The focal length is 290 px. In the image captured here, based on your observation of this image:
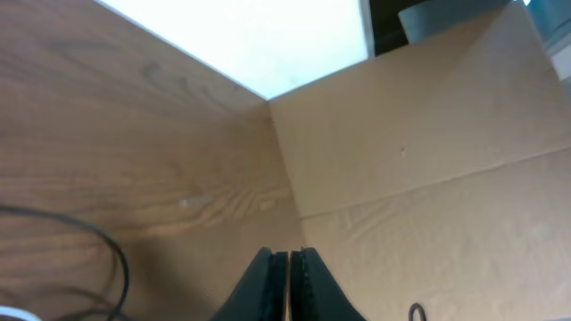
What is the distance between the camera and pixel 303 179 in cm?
94.8

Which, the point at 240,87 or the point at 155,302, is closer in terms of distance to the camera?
the point at 155,302

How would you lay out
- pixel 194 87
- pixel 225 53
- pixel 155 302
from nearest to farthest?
pixel 155 302, pixel 194 87, pixel 225 53

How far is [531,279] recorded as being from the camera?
0.746 m

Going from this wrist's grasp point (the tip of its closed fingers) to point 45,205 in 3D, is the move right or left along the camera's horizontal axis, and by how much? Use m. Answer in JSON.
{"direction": "left", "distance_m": 0.229}

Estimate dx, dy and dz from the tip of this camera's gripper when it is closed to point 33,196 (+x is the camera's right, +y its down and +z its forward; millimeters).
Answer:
(-235, -1, 170)

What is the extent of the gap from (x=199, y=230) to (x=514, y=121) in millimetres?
837

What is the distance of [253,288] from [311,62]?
81.8 cm

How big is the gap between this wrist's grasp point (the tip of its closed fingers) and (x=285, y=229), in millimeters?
727

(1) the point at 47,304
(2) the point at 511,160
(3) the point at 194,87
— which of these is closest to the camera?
(1) the point at 47,304

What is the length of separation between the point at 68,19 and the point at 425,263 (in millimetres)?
942

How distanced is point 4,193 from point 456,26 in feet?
3.331

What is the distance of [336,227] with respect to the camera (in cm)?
90.9

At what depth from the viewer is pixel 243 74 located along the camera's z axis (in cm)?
76.8

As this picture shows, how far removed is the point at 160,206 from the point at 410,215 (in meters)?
0.699

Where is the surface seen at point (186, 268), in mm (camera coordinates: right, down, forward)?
(-146, 156, 418)

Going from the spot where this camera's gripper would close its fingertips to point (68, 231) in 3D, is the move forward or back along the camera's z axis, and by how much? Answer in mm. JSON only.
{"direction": "forward", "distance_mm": 189}

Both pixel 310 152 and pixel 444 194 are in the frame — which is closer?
pixel 444 194

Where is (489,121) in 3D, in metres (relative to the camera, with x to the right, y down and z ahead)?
(0.552, -0.108, 0.786)

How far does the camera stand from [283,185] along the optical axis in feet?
2.955

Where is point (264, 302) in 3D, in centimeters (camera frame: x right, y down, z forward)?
(-0.5, 3.2, 6.6)

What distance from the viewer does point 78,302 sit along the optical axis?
0.898 ft

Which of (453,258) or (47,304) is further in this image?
(453,258)

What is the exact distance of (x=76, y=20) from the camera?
1.202ft

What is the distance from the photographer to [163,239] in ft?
1.292

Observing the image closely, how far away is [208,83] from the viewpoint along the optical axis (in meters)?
0.649

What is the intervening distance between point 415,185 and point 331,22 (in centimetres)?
50.9
